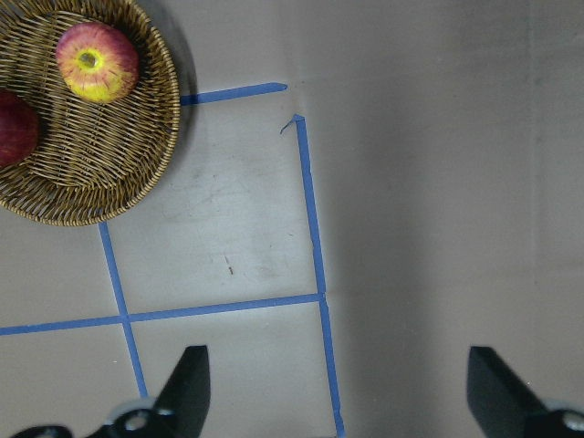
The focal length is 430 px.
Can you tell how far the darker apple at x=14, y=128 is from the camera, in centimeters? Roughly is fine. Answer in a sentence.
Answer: The depth of the darker apple at x=14, y=128 is 39cm.
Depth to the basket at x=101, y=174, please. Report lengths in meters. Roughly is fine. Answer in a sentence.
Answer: Seen from the camera, the basket at x=101, y=174 lies at a depth of 0.45m.
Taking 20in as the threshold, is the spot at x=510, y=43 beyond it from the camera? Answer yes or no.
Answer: No.
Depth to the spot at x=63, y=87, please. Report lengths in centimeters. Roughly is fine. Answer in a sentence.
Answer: The camera is separated from the spot at x=63, y=87 by 43cm.
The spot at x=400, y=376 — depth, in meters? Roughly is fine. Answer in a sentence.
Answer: The depth of the spot at x=400, y=376 is 0.50m.
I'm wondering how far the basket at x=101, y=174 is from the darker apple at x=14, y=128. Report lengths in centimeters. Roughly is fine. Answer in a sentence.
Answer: A string stretched from the darker apple at x=14, y=128 to the basket at x=101, y=174 would measure 9cm.
